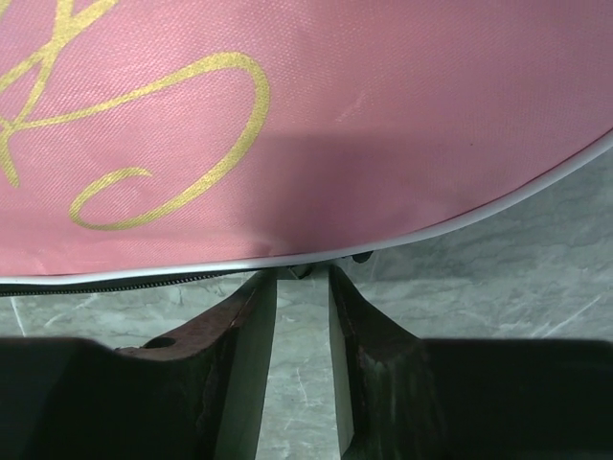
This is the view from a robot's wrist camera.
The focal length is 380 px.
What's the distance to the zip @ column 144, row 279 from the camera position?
12.7 centimetres.
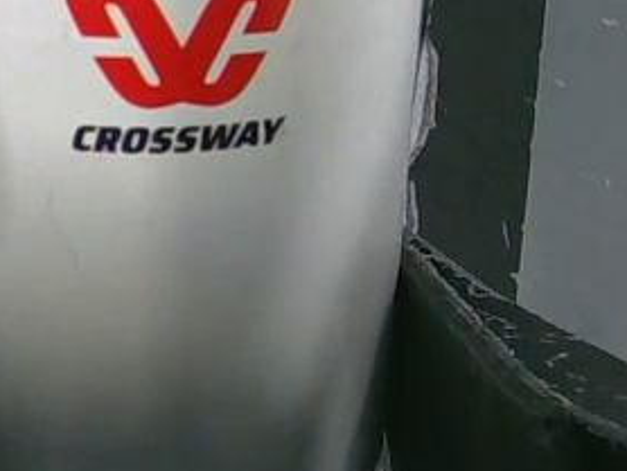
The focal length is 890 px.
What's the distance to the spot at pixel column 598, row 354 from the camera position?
9.7 centimetres.
